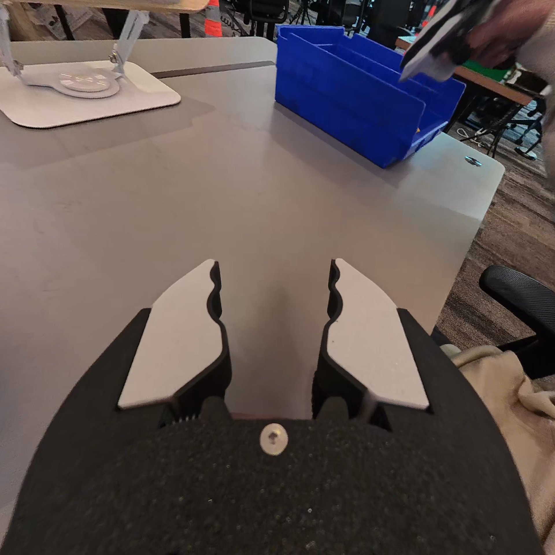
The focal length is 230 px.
lens-to-spot at pixel <282, 37> distance - 38 centimeters
excess range of the spot at pixel <146, 61> relative to the spot at pixel <135, 305> - 26 centimeters
3D dist the spot at pixel <146, 61> to the spot at pixel <476, 272> - 181 centimeters
